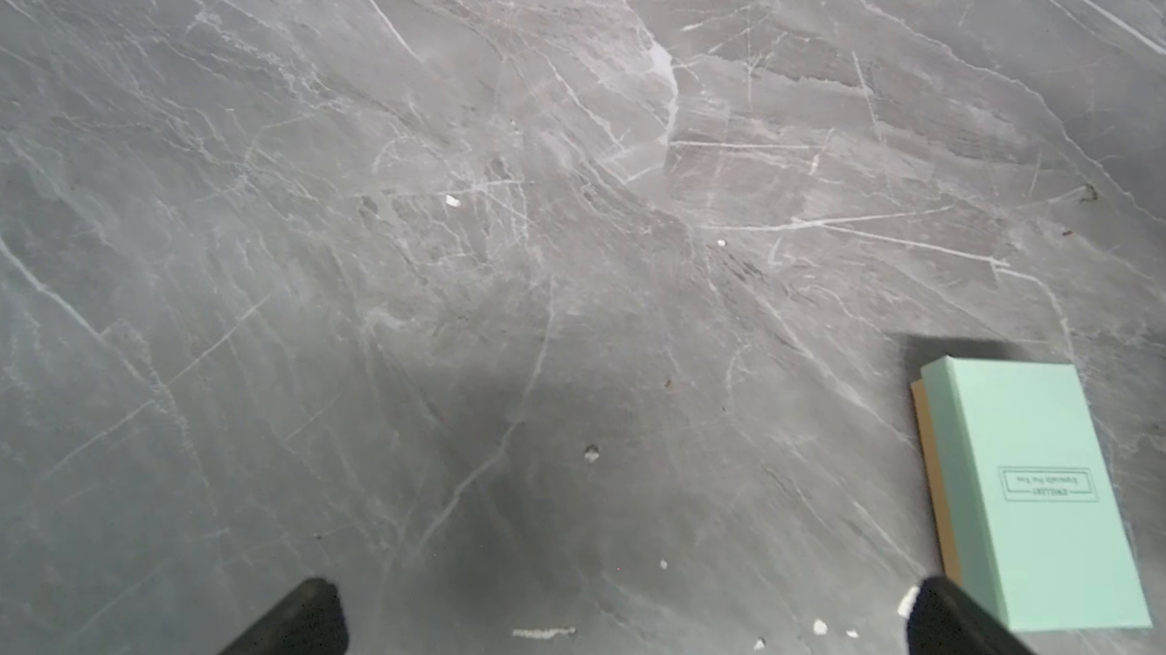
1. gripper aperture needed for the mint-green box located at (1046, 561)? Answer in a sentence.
The width across the mint-green box located at (1046, 561) works out to 54mm.
